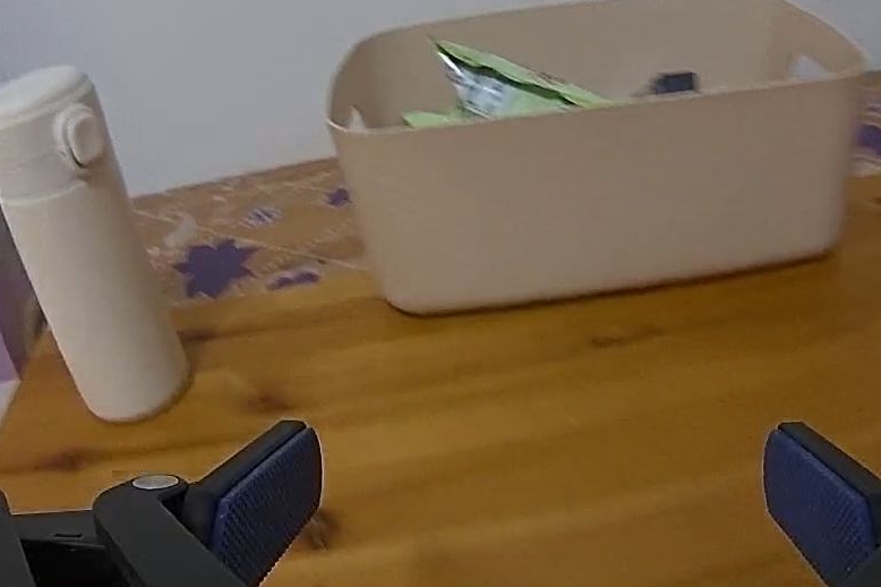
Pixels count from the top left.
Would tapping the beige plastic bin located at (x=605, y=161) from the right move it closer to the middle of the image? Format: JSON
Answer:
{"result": "yes"}
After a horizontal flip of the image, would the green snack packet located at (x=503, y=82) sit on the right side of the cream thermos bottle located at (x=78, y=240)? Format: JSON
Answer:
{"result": "no"}
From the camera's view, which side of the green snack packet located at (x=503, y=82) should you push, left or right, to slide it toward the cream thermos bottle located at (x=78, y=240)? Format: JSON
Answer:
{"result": "right"}
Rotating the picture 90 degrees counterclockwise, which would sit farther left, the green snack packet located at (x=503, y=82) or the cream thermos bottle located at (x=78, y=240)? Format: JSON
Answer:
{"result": "the green snack packet"}
